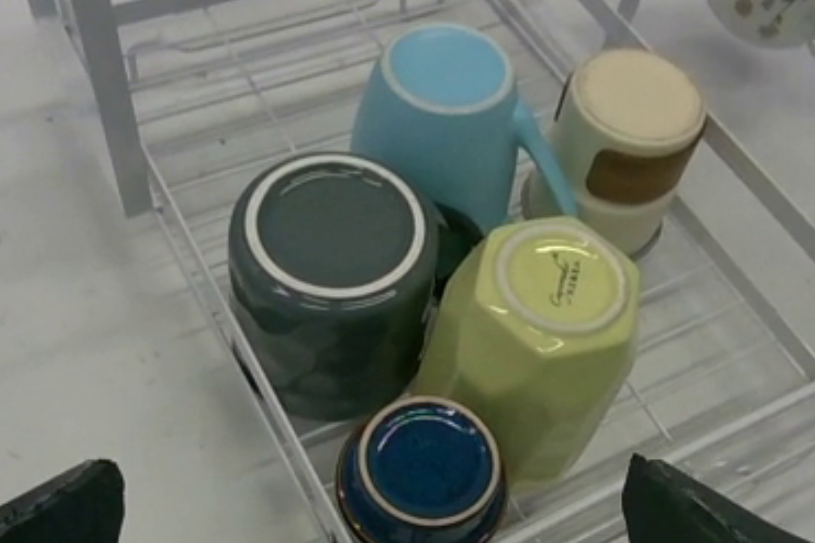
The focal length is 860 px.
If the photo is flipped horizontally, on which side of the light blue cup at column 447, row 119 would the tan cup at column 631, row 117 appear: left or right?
left
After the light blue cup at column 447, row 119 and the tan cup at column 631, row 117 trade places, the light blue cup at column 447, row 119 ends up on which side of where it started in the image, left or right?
right
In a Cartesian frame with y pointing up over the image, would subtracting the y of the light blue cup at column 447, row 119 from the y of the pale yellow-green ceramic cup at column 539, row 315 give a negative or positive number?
negative
